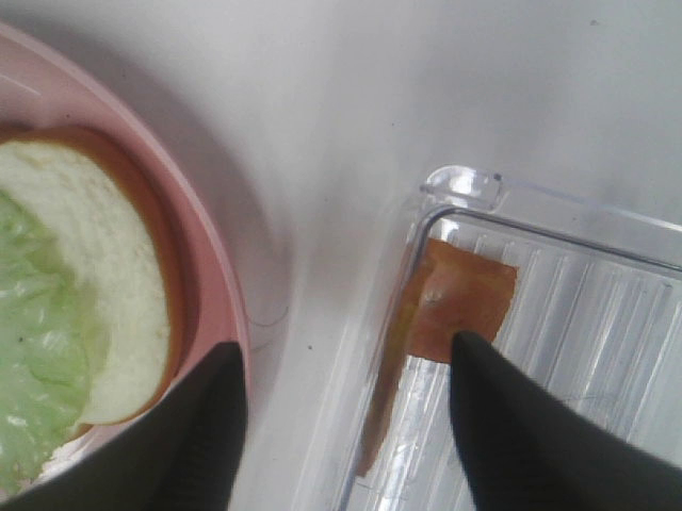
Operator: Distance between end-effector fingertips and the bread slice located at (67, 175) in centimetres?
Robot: around 9.9 centimetres
